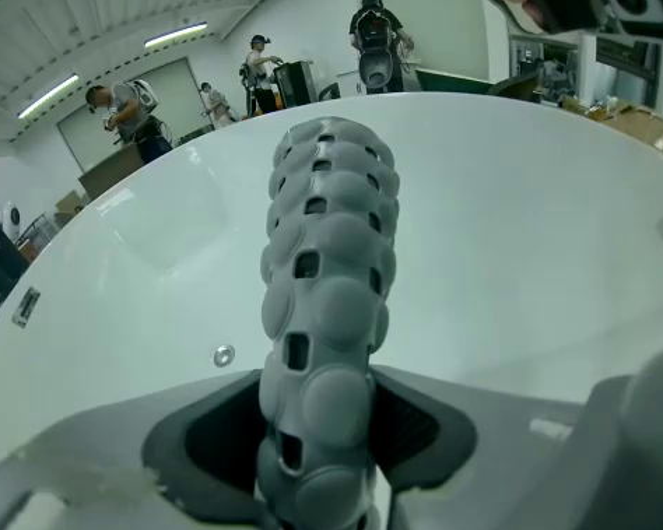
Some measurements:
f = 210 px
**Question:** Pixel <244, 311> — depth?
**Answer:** 59.9 cm.

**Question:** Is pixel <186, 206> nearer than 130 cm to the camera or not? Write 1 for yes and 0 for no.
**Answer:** 1

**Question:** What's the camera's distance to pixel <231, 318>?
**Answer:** 58.5 cm.

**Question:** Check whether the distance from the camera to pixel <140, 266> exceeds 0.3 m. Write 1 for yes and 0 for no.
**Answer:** 1

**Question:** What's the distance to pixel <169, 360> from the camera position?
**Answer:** 45.1 cm.

